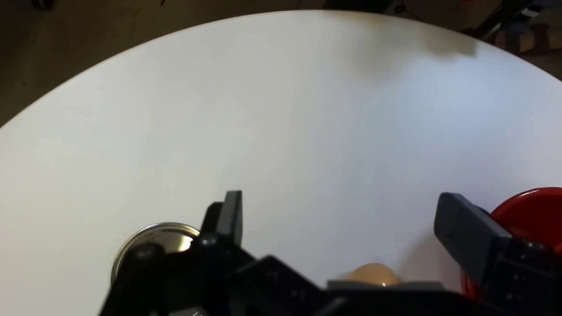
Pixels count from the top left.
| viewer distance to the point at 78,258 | 0.309m |
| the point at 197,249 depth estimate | 0.111m |
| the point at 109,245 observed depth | 0.312m |
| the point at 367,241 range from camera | 0.335m |
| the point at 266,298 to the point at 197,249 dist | 0.035m |
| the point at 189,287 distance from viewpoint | 0.112m |
